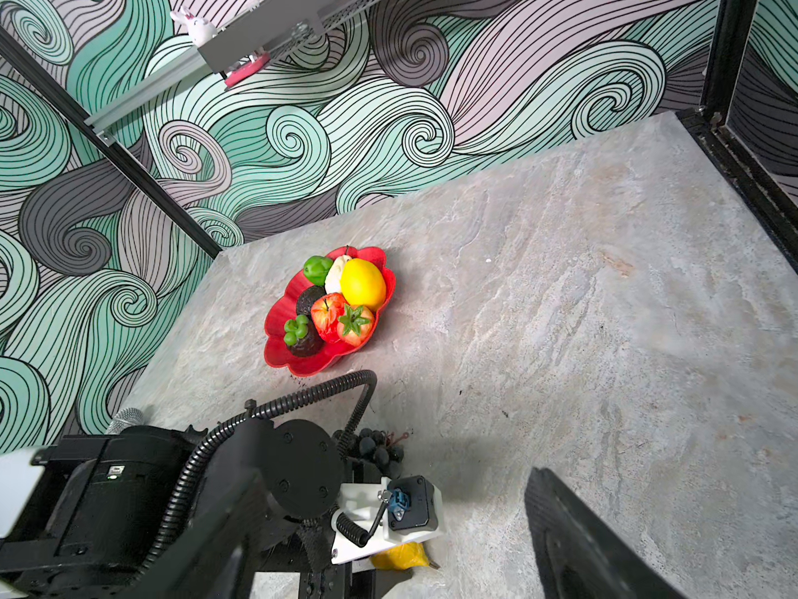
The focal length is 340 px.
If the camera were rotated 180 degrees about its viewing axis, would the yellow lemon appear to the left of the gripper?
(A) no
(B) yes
A
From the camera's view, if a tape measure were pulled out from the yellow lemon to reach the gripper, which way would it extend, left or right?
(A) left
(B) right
B
